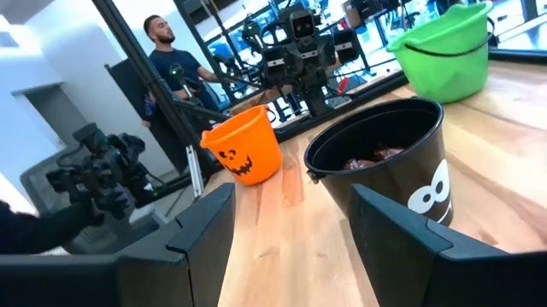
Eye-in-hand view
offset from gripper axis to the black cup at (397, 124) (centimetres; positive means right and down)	(14, 3)
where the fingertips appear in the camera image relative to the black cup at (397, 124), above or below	below
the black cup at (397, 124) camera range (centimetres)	33
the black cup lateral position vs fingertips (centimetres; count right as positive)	14
